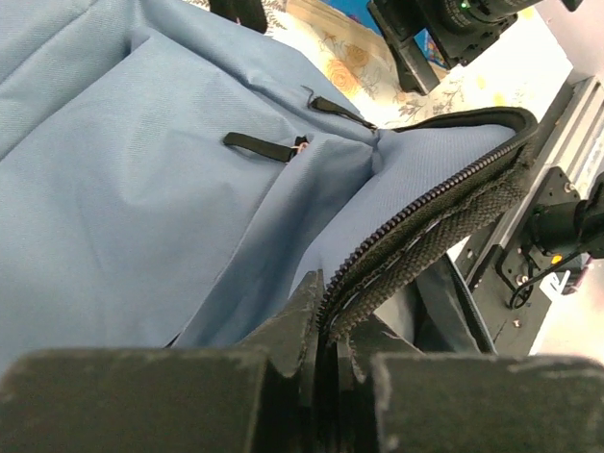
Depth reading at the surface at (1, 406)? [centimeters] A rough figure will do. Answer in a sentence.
Along the camera's viewing axis, the surface at (1, 406) is 3 cm out.

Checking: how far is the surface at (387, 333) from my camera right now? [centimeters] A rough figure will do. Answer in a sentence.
The z-distance from the camera to the surface at (387, 333) is 9 cm.

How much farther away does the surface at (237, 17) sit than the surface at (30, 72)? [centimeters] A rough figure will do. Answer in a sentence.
From the camera, the surface at (237, 17) is more distant than the surface at (30, 72) by 11 cm.

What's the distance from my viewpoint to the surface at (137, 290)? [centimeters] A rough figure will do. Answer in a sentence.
Measured from the camera, the surface at (137, 290) is 26 cm away.

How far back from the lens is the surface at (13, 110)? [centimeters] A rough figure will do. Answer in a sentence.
From the viewpoint of this photo, the surface at (13, 110) is 28 cm away.

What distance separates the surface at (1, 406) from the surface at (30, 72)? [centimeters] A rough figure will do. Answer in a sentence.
The estimated distance from the surface at (30, 72) to the surface at (1, 406) is 31 cm.

